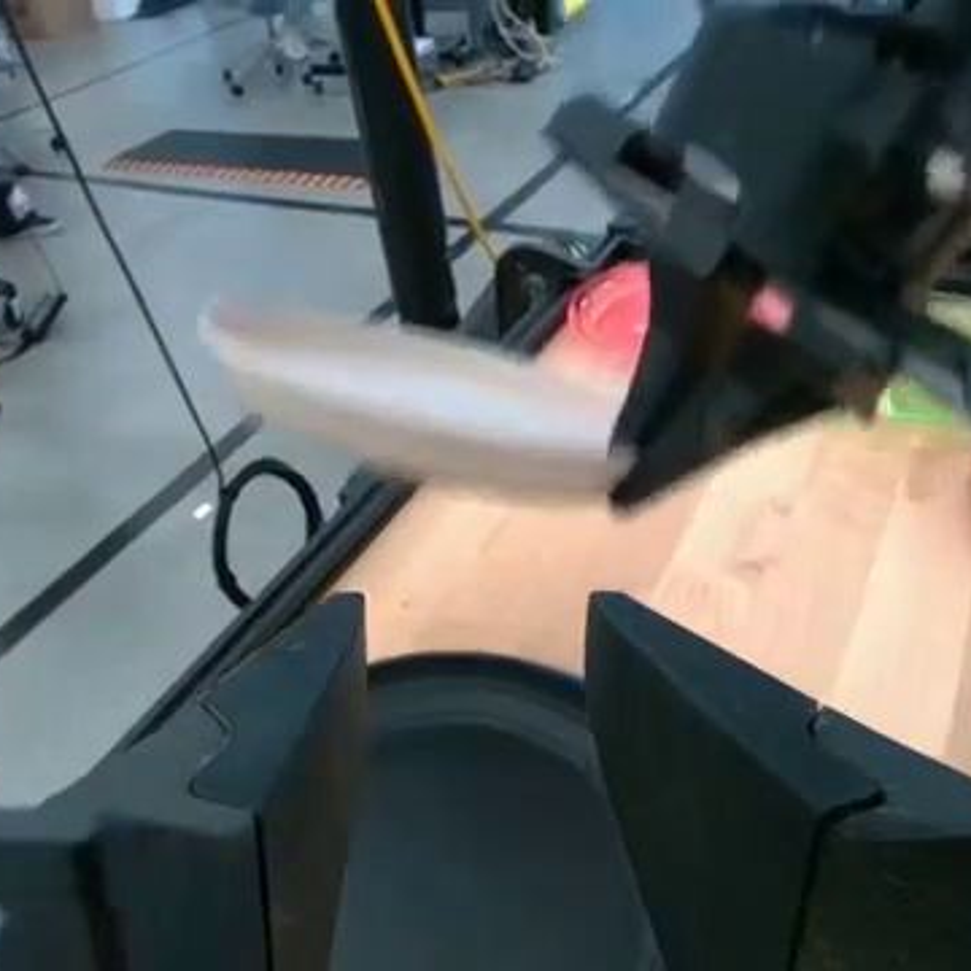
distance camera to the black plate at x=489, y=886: 342 mm
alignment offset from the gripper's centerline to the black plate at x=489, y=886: right by 25 mm, then down by 205 mm
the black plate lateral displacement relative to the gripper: right by 25 mm
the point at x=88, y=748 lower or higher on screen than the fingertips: lower
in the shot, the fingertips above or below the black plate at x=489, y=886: above
